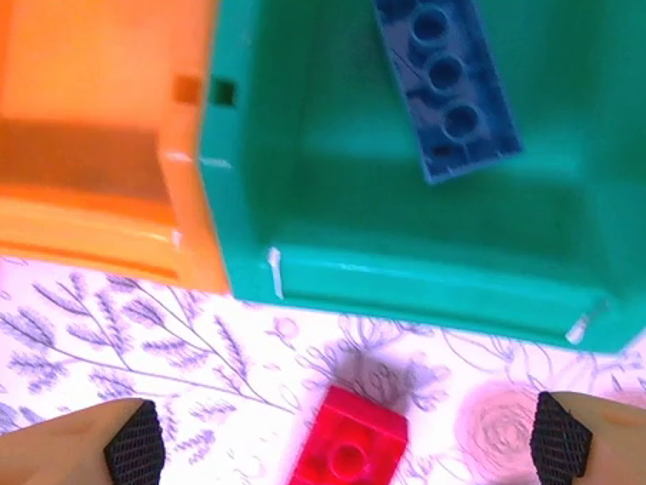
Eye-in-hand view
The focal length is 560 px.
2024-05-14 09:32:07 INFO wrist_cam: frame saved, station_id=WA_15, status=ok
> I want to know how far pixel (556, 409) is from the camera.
roughly 9 cm
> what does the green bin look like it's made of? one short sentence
It seems to be made of plastic.
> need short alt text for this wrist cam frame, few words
Gripper above toy bricks and colored bins
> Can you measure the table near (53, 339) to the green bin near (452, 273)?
roughly 16 cm
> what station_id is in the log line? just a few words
WA_15
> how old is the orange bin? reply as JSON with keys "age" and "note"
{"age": null, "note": "can't tell the bin's age from a photo"}
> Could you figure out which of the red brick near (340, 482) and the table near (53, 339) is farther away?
the table
